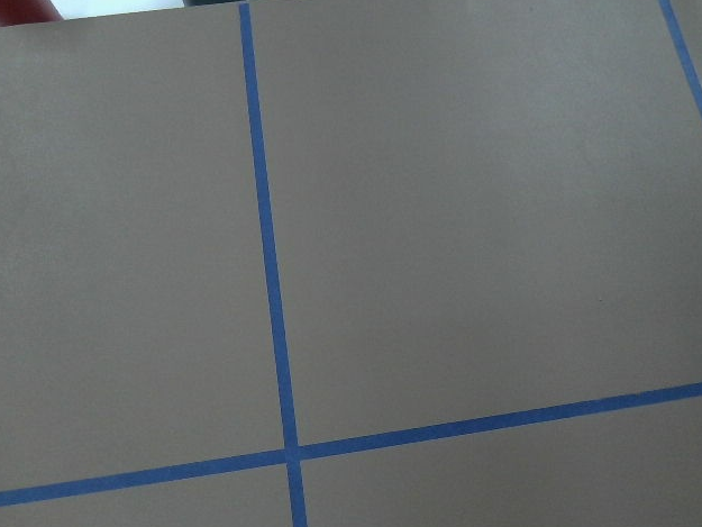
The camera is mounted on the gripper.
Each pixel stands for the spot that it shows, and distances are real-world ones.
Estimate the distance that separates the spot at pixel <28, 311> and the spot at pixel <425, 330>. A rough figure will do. A string stretched from the spot at pixel <28, 311> to the spot at pixel <425, 330> would measure 310 millimetres.
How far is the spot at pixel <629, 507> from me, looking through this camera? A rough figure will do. The spot at pixel <629, 507> has a depth from the camera of 380 millimetres.
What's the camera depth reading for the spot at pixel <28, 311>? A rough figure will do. The range from the camera to the spot at pixel <28, 311> is 405 millimetres.
